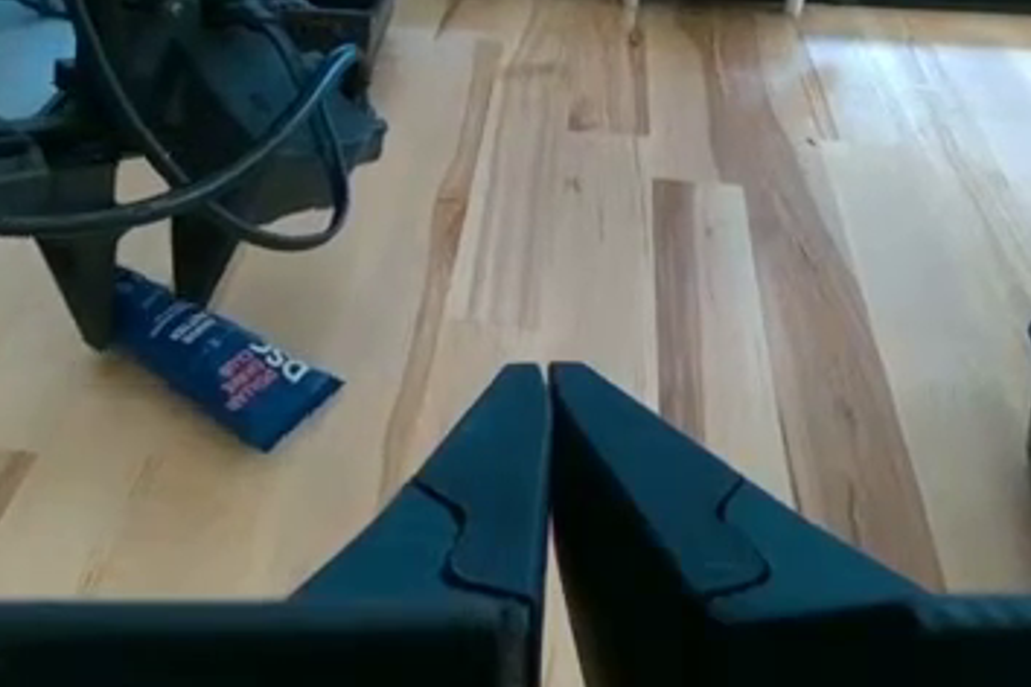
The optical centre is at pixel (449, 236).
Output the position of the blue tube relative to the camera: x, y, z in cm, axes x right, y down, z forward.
(-7.9, 5.4, 34.0)

